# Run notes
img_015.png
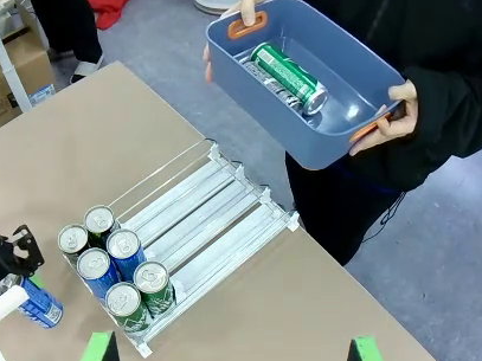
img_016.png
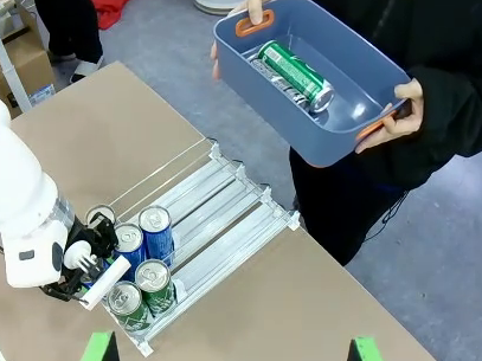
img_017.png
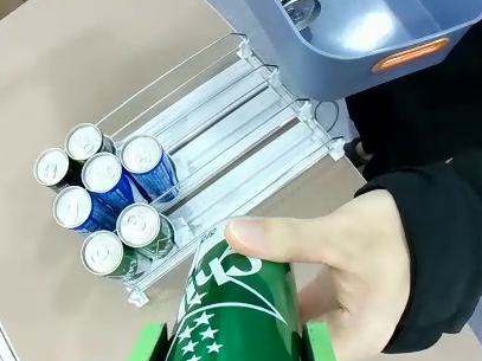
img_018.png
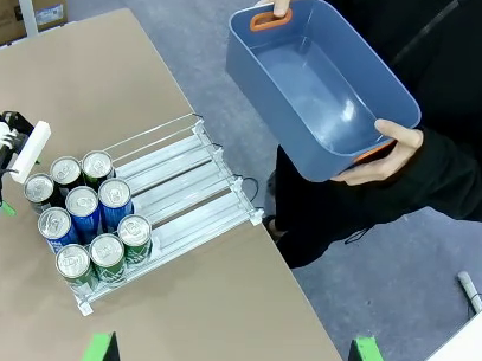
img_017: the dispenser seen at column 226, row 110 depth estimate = 67 centimetres.
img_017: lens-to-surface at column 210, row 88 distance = 68 centimetres.
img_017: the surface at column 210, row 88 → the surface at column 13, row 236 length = 40 centimetres.
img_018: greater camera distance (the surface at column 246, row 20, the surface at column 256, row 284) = The surface at column 256, row 284.
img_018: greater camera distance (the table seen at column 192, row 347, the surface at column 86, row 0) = The surface at column 86, row 0.
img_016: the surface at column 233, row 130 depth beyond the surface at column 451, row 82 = 155 centimetres.
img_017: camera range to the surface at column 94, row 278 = 60 centimetres.
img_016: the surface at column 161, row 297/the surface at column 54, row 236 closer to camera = The surface at column 54, row 236.
